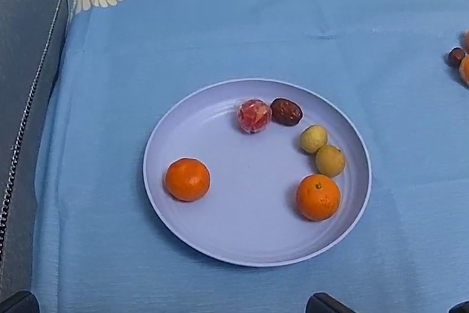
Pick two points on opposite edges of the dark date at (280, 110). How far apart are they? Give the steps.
Real size ≈ 3.4 cm
Endpoints: (269, 106), (301, 119)
Apparent size = √((301 - 269)² + (119 - 106)²) = 35 px
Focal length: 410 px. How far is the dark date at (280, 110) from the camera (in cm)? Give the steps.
Depth = focal length · real size / apparent size = 410 · 3.4 / 35 = 39.8 cm
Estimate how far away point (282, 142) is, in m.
0.38
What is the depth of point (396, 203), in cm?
33.2
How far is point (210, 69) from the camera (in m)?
0.45
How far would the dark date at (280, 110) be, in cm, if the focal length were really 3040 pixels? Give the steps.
Depth = focal length · real size / apparent size = 3040 · 3.4 / 35 = 295.3 cm
